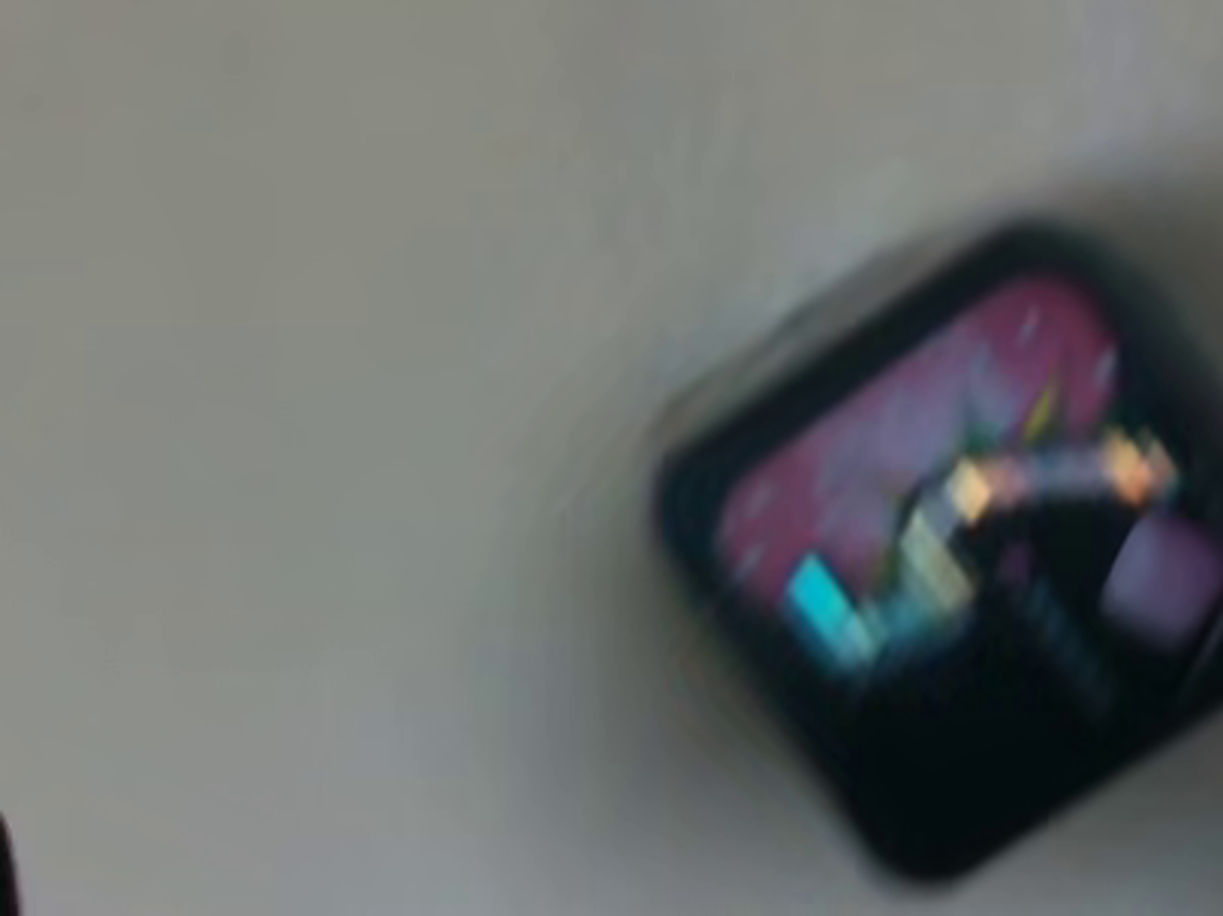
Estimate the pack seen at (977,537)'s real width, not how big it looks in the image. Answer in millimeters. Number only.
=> 45
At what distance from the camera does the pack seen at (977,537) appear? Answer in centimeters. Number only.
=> 15.0
